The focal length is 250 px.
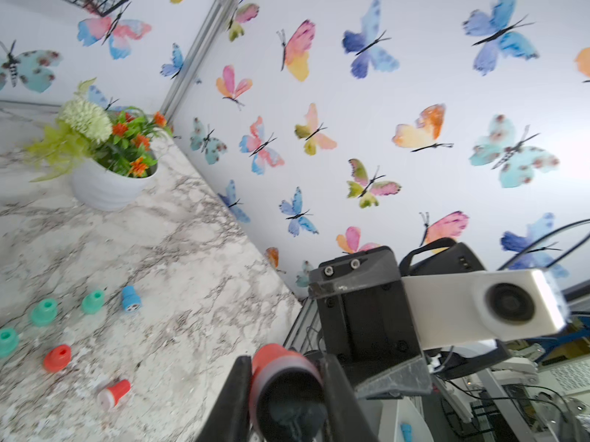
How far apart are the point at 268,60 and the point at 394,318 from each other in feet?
2.276

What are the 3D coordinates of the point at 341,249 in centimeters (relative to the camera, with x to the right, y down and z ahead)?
(13.3, 8.1, 73.9)

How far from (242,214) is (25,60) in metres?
0.573

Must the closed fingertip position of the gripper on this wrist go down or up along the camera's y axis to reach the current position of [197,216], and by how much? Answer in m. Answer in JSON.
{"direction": "up", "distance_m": 0.063}

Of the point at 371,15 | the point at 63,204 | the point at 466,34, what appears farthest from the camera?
the point at 371,15

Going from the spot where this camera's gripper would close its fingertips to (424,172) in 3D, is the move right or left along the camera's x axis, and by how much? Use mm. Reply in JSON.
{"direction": "right", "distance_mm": 312}

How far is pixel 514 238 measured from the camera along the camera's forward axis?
0.587 meters

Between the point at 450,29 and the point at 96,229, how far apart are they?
30.81 inches

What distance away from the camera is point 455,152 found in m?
0.582

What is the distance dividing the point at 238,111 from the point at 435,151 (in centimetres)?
53.6

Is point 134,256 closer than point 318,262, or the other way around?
point 134,256

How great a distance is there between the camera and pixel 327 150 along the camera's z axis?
0.678 m

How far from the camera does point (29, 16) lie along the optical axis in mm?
404

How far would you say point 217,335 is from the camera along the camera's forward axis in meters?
0.498

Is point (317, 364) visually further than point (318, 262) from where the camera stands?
No

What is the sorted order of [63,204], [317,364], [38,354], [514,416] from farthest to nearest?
1. [514,416]
2. [63,204]
3. [38,354]
4. [317,364]

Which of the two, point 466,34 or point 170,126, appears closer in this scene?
point 466,34

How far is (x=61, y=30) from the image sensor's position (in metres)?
0.449

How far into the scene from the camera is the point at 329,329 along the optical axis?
17.9 centimetres

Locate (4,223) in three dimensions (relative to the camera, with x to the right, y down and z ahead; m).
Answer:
(-0.432, 0.003, 0.340)

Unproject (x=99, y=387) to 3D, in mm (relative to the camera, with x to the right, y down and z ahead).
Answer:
(-272, 217, 323)

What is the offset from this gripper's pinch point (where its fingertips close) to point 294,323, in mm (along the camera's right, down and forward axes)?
(1, 216, 594)

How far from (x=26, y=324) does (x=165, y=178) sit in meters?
0.401

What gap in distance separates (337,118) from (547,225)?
0.505m

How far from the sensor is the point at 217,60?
71.3 cm

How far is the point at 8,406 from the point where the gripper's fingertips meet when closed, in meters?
0.388

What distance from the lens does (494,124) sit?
547mm
